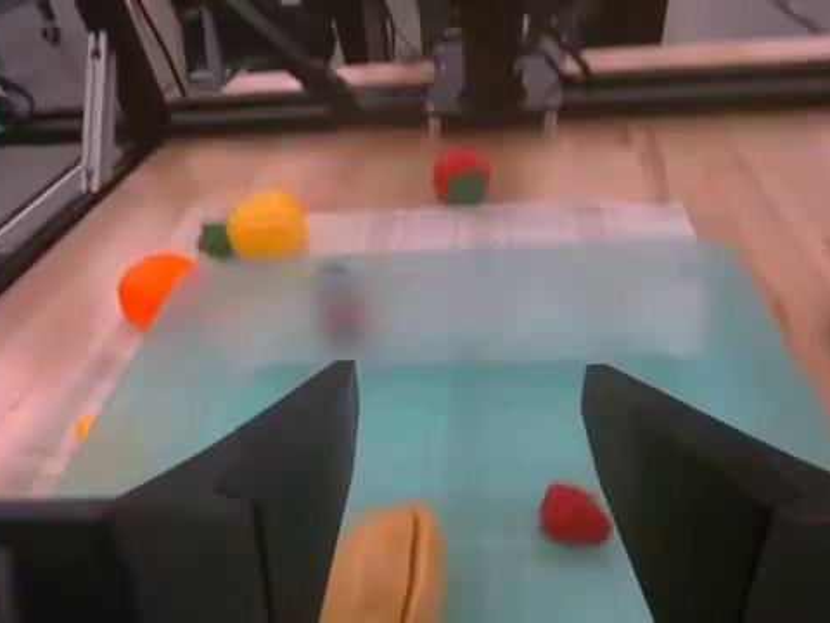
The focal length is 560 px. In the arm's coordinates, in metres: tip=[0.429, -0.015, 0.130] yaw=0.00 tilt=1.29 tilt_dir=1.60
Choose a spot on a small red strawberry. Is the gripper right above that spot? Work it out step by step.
Small red strawberry: pixel (576, 525)
Where the gripper would land: below the picture
Gap right in the picture ≈ 0.038 m
Gap up in the picture ≈ 0.044 m
Picture right, in the arm's axes = (cos(yaw), sin(yaw)) = (cos(0.00), sin(0.00)) = (1.000, 0.000)
Picture up, in the arm's axes = (-sin(yaw), cos(yaw)) = (0.000, 1.000)
Move = gap right × picture right + gap up × picture up = 0.038 × (1.000, 0.000) + 0.044 × (0.000, 1.000) = (0.038, 0.044) m
Target = tip + move = (0.429, -0.015) + (0.038, 0.044) = (0.467, 0.029) m
Distance to move = √(0.038² + 0.044²) = 0.058 m
Lined up (within 0.02 m)? 0.058 ≥ 0.02, so no
